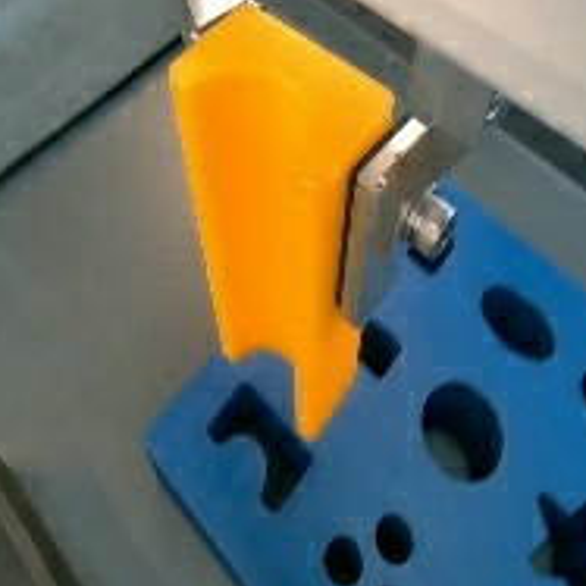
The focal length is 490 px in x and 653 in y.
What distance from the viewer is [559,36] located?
6.7cm

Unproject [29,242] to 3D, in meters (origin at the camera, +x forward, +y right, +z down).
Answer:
(0.364, -0.201, -0.029)

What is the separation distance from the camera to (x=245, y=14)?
13.0 cm

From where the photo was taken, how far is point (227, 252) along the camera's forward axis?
15.4 centimetres

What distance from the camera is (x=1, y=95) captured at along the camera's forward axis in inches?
15.05

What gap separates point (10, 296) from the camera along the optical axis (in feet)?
1.129

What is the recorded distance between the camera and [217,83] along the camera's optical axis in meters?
0.122

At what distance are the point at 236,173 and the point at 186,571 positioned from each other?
20.2cm

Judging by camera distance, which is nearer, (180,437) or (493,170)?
(180,437)

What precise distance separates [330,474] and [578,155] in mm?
299

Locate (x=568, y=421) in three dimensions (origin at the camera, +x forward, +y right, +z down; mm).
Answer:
(265, 148, 52)

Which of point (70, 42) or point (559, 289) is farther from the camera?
point (70, 42)

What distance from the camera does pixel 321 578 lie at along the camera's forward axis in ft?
0.742

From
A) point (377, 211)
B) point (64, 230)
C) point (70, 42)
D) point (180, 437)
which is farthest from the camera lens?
point (70, 42)

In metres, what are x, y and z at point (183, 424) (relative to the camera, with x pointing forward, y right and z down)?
(0.255, -0.058, 0.052)

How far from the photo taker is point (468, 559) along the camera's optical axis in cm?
23.2

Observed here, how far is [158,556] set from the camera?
274 millimetres

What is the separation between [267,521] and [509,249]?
19.7cm

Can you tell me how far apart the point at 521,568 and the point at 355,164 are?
0.195 m

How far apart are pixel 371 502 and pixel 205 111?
6.85 inches

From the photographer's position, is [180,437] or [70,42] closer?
[180,437]

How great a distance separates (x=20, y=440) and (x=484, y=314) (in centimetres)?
30.0

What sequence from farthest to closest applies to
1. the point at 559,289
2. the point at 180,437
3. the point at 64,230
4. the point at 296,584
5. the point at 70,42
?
the point at 70,42 > the point at 64,230 > the point at 559,289 > the point at 180,437 > the point at 296,584
